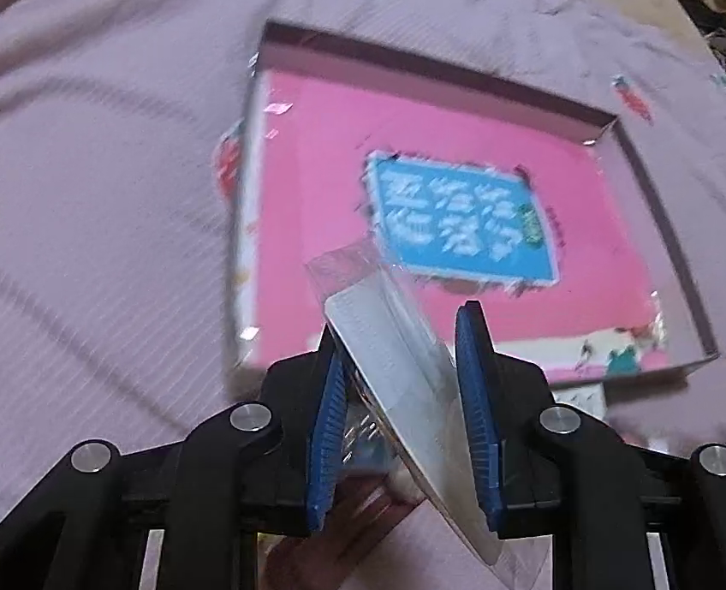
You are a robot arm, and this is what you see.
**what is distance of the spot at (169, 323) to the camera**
approx. 23.1 centimeters

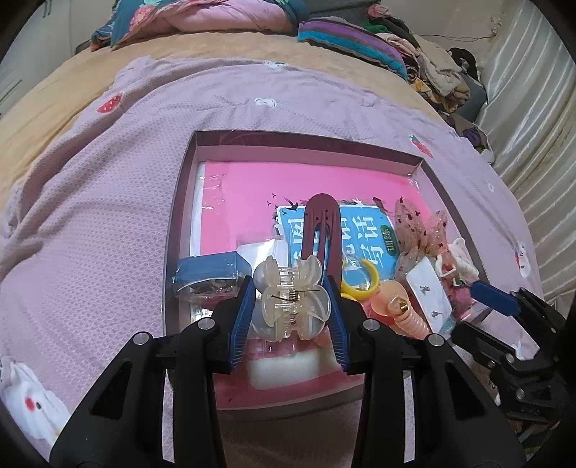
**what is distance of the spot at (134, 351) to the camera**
approx. 5.5 centimeters

